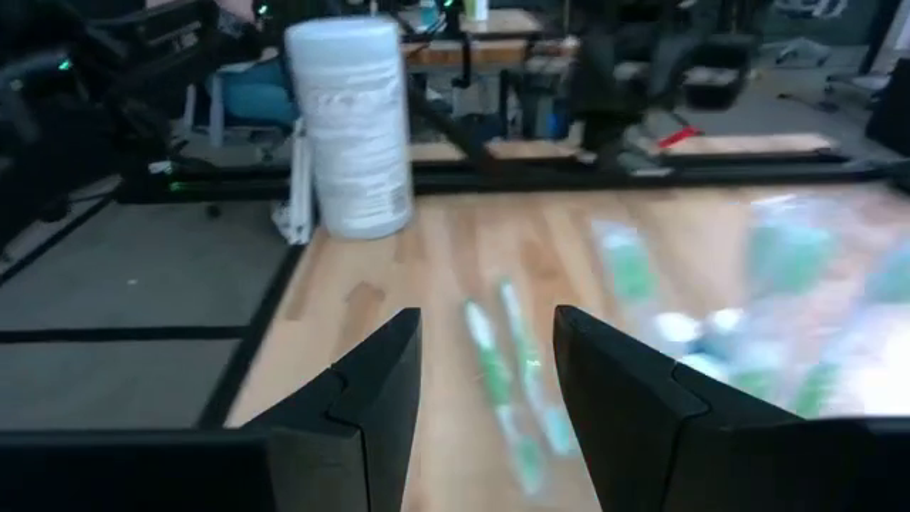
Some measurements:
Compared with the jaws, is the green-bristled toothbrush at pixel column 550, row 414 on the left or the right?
Right

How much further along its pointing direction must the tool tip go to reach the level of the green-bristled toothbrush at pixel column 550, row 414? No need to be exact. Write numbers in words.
Seventeen centimetres

